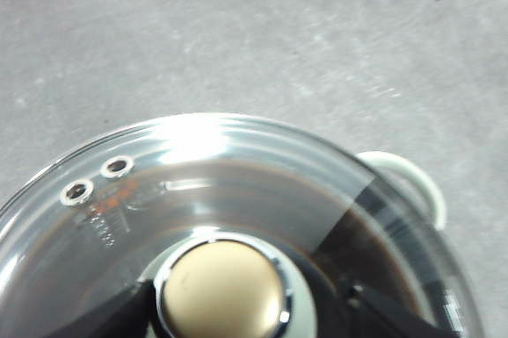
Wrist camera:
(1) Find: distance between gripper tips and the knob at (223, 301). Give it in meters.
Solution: 0.010 meters away.
